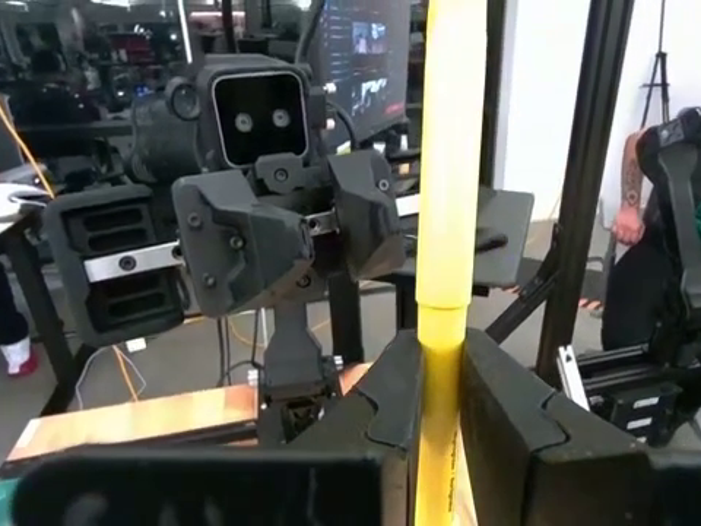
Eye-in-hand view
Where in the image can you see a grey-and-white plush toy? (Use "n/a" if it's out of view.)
n/a

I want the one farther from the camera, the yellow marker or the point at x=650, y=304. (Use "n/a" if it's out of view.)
point at x=650, y=304

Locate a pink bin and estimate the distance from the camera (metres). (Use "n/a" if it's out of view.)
n/a

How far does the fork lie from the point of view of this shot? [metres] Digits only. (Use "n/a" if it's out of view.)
n/a

